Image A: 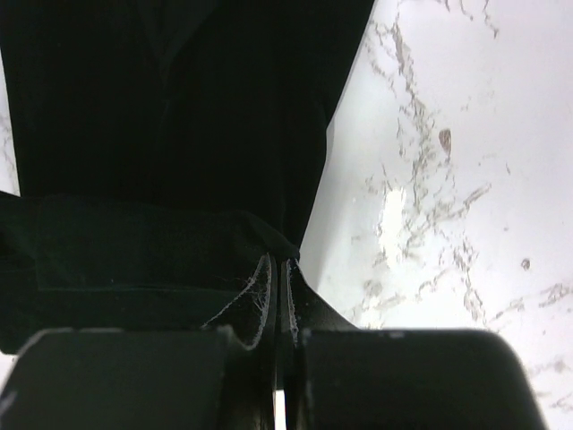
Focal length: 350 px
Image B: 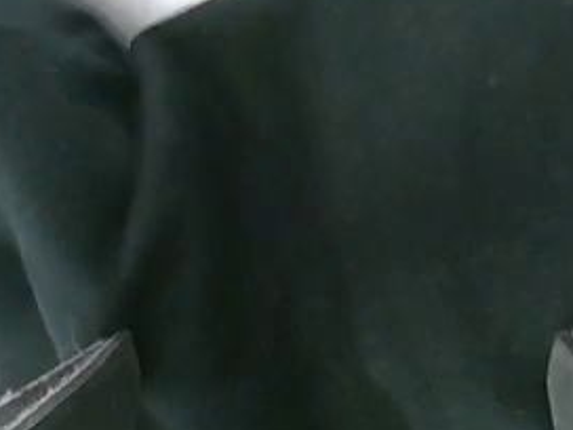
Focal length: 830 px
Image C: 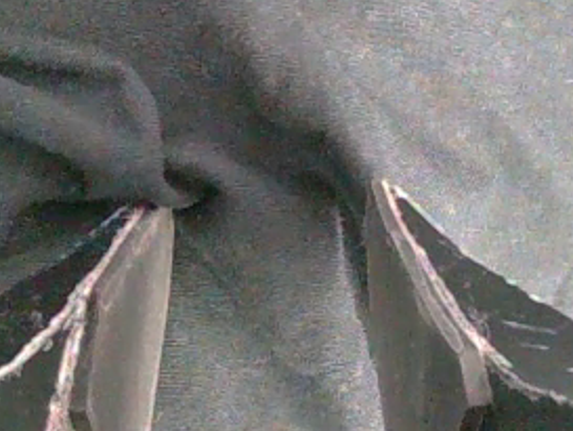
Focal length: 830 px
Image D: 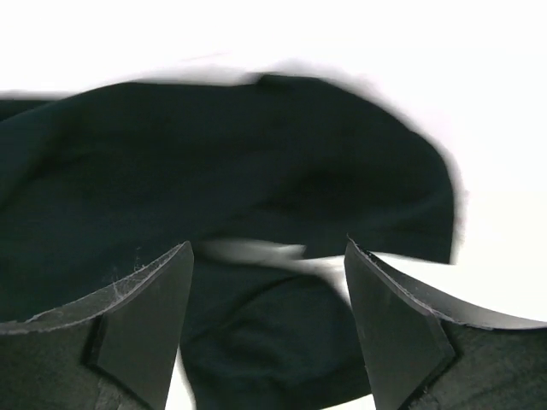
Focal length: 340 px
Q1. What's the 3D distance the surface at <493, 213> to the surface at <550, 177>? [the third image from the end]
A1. About 1.2 cm.

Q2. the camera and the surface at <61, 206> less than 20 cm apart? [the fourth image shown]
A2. No.

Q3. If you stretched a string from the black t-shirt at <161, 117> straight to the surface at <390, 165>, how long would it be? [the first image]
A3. About 14.9 cm.

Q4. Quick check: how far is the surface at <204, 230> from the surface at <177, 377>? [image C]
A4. About 2.9 cm.

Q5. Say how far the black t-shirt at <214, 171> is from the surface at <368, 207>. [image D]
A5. About 12.2 cm.

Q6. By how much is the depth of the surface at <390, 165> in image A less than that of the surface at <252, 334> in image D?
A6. 5.9 cm.

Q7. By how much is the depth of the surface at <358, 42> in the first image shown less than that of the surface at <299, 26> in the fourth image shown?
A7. 3.2 cm.

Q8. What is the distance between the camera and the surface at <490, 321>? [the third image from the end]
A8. About 14.7 cm.

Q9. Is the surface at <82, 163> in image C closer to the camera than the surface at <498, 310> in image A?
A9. Yes.

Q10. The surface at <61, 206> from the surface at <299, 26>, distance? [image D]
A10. About 23.3 cm.

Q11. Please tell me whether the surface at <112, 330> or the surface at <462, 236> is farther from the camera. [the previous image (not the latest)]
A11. The surface at <462, 236>.

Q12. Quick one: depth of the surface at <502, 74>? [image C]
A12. About 18.7 cm.

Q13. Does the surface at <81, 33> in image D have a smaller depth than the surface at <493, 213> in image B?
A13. No.

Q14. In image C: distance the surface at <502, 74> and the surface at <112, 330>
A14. About 12.0 cm.

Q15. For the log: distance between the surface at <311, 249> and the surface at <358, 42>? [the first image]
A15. About 13.1 cm.

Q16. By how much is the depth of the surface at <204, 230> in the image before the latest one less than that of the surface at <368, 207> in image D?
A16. 9.3 cm.

